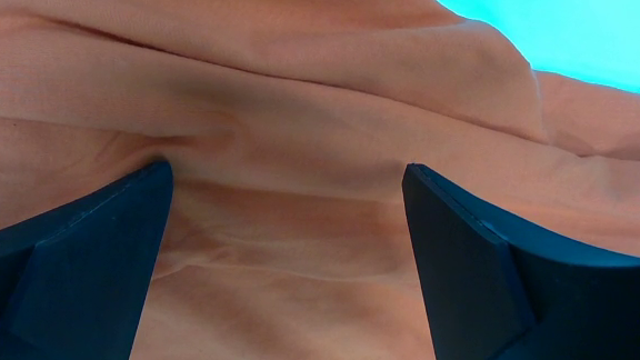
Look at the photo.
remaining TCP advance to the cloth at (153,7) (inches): 1.2
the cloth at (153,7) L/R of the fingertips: left
